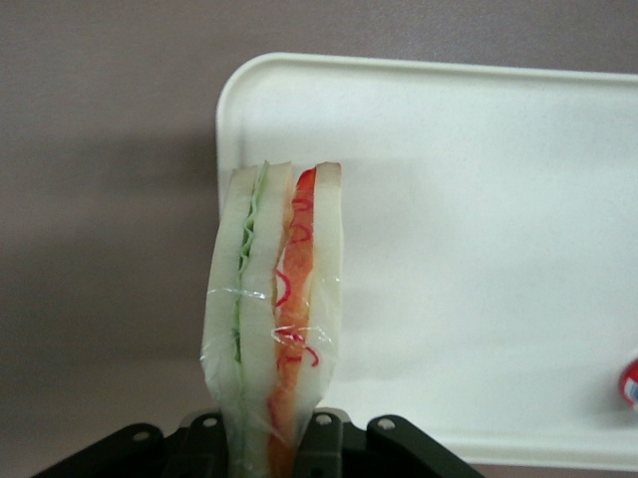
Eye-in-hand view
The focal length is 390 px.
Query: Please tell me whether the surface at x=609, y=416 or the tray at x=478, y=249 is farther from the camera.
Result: I'd go with the surface at x=609, y=416.
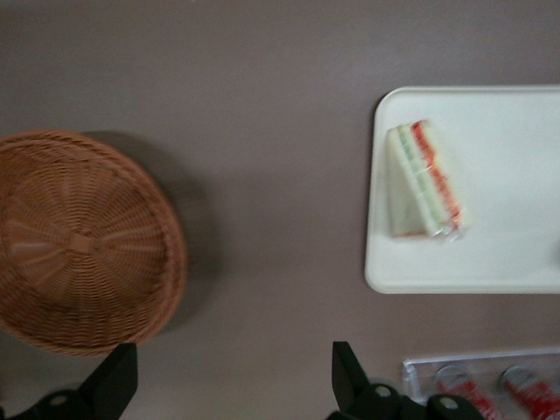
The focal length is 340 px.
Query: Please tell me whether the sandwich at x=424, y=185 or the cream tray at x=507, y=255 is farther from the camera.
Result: I'd go with the cream tray.
